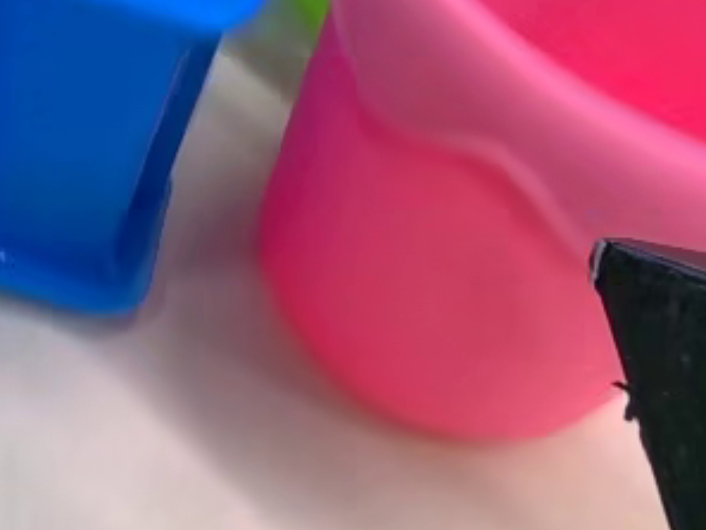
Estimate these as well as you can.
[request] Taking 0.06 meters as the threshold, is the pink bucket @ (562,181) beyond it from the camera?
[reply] yes
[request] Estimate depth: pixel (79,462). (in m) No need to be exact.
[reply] 0.17 meters
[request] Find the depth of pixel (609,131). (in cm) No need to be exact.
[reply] 15 centimeters
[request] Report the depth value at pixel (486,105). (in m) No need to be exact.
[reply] 0.15 meters
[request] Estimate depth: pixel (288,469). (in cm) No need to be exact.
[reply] 19 centimeters
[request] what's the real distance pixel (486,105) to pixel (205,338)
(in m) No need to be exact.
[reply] 0.09 meters
